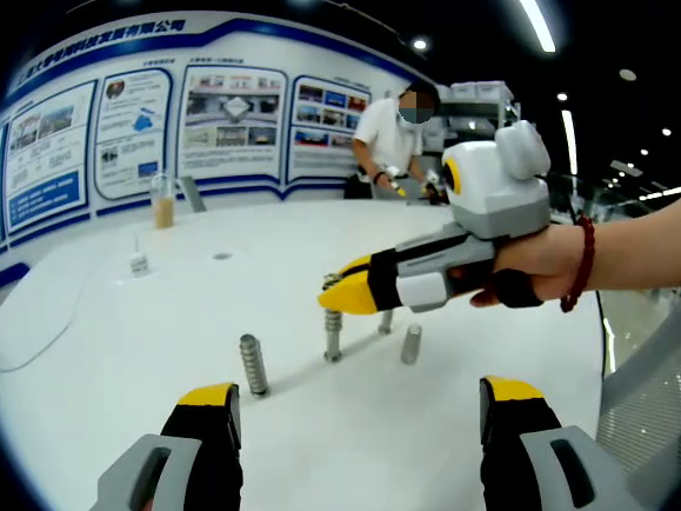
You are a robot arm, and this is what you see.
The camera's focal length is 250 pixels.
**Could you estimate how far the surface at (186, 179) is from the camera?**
1.0 meters

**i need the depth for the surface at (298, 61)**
1.8 meters

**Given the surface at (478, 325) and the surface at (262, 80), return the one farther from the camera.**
The surface at (262, 80)

